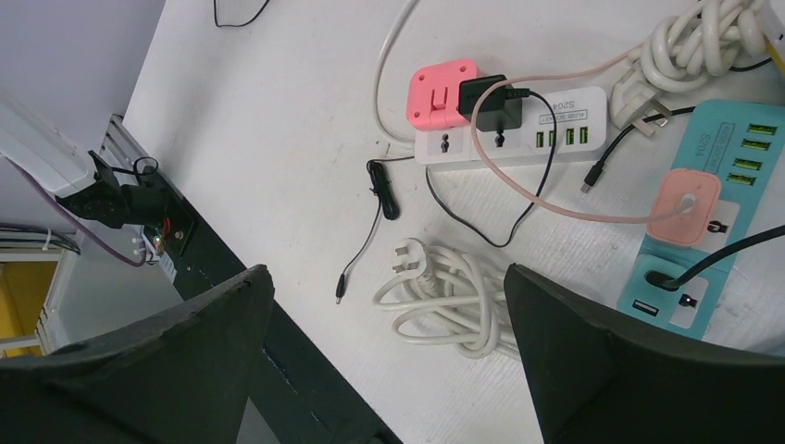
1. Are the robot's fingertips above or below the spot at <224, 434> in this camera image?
above
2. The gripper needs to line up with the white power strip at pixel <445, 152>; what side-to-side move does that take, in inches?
right 1.9 inches
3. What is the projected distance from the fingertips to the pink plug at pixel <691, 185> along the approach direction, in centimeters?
7.5 centimeters
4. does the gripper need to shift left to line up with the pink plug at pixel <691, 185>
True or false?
false
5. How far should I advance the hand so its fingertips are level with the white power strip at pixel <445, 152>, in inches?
7.5 inches
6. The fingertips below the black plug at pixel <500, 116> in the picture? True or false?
true
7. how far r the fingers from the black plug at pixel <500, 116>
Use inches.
7.4 inches
